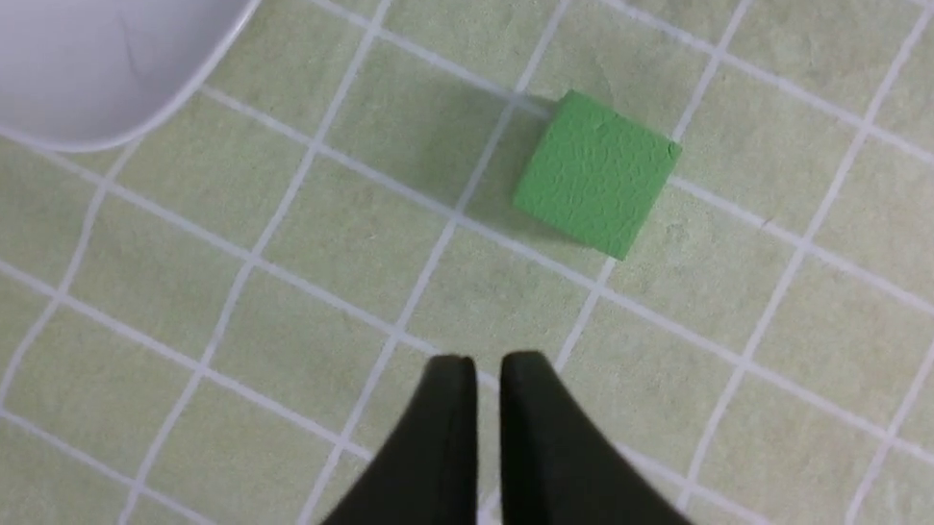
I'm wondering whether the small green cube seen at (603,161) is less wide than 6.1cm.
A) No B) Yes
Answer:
B
